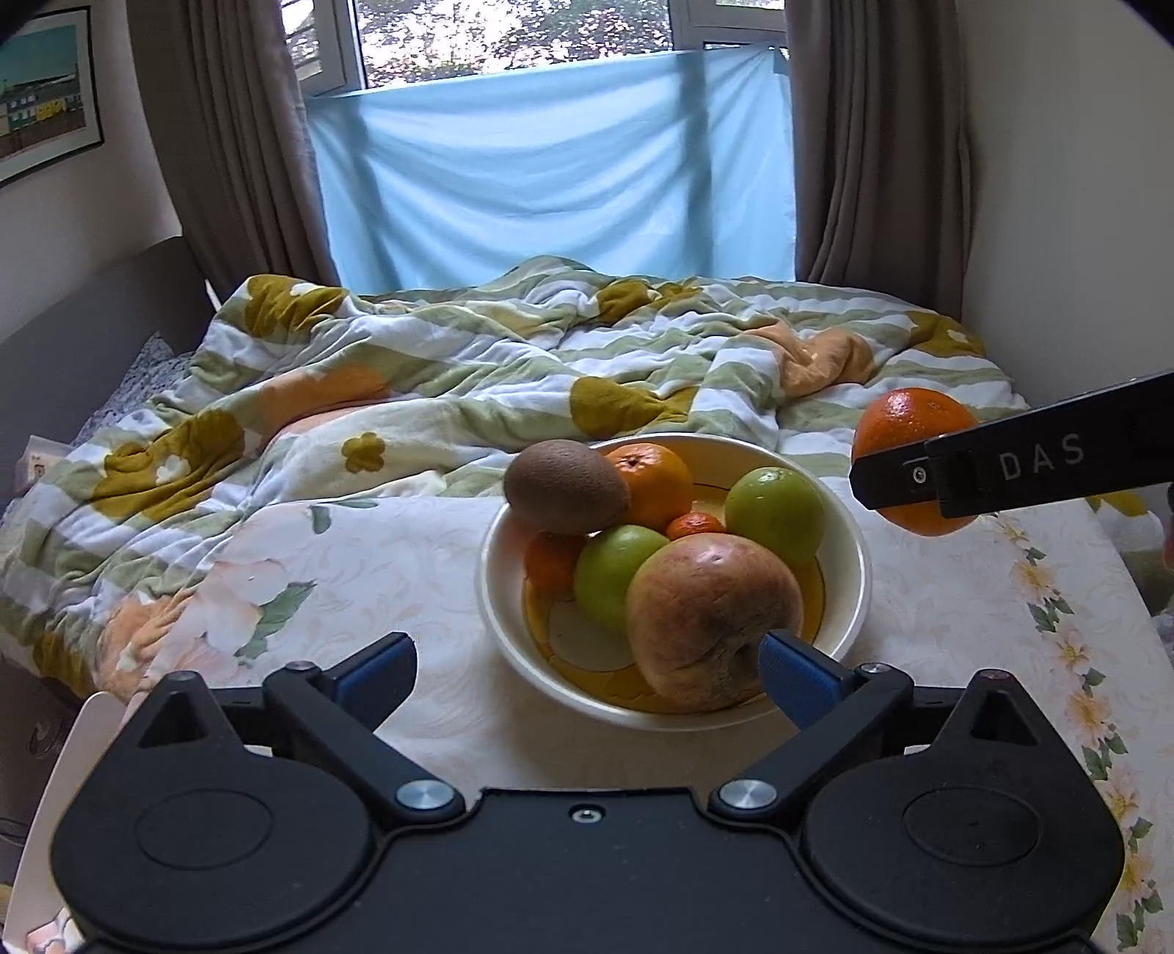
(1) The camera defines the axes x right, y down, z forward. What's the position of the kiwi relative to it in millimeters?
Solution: -12, -12, 249
